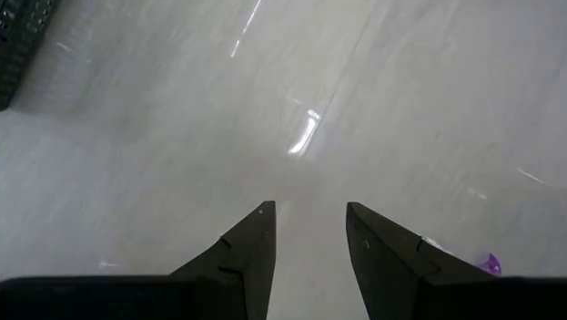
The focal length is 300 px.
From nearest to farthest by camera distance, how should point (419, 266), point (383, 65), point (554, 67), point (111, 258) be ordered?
point (419, 266)
point (111, 258)
point (383, 65)
point (554, 67)

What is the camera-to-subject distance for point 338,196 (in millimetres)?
236

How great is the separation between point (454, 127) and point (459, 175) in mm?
42

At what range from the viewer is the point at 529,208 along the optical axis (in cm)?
26.0

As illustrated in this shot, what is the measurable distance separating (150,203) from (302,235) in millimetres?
118

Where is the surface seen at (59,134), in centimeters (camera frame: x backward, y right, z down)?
(-20.8, -15.8, -1.8)

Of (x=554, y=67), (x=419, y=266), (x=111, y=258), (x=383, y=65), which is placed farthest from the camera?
(x=554, y=67)

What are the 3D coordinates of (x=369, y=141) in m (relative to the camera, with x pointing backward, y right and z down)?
(-0.238, 0.070, -0.015)

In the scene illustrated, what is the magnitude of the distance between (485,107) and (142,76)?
279 mm

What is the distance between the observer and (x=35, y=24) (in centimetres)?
18.8

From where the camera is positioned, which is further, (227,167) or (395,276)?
(227,167)

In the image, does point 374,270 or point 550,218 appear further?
point 550,218

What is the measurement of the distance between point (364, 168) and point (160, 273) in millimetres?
178

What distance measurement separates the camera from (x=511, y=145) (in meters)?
0.256

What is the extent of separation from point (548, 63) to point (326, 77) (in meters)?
0.203

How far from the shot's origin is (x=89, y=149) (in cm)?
21.1

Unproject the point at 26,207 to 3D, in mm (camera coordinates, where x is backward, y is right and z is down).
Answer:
(-206, -181, 33)

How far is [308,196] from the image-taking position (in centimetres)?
23.3

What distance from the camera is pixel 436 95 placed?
0.244 meters

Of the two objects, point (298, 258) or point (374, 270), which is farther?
point (298, 258)

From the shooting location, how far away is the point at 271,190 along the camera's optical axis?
229 millimetres

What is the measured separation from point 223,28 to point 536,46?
0.881ft

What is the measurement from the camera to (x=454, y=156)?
9.79 inches
